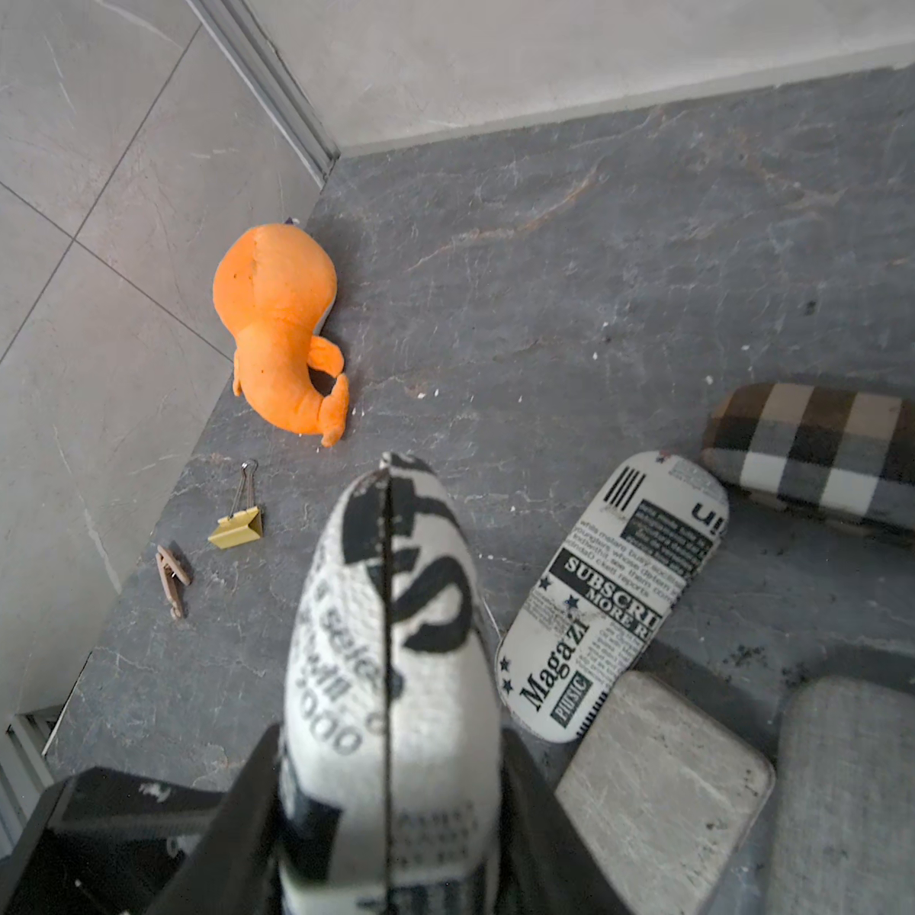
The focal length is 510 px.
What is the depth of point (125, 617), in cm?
52.6
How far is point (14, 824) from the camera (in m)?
0.49
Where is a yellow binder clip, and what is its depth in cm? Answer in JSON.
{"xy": [237, 528], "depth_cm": 46.4}
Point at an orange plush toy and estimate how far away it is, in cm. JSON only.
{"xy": [278, 274], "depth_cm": 46.7}
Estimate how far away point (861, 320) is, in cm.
28.4
